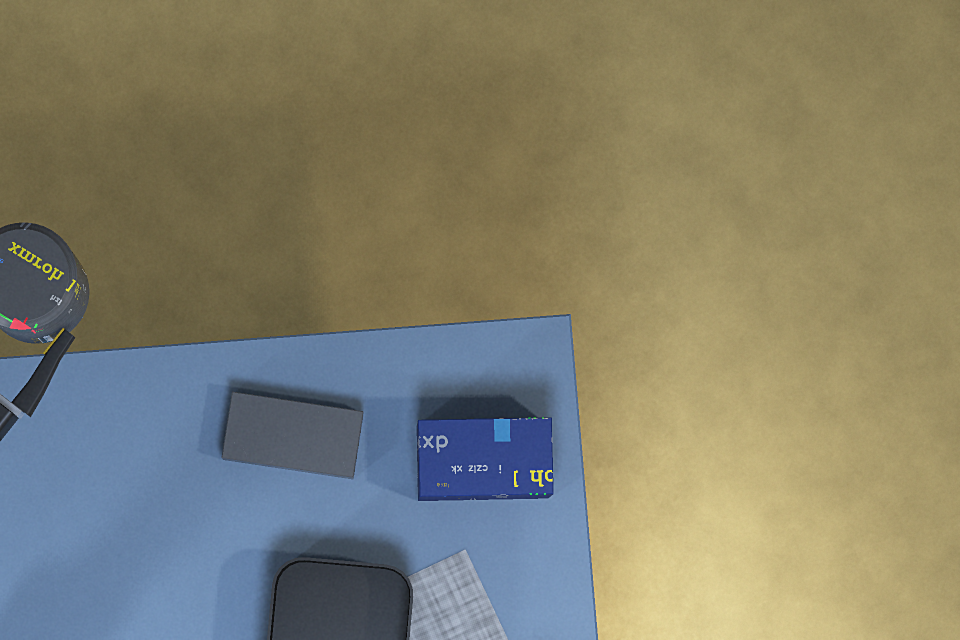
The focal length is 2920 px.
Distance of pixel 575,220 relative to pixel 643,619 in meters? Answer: About 0.47 meters.
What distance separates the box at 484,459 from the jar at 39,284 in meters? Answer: approx 0.46 meters
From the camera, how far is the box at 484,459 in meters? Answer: 2.50 meters or so.
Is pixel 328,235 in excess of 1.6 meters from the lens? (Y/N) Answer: Y
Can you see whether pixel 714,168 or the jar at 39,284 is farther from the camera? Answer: It's pixel 714,168.
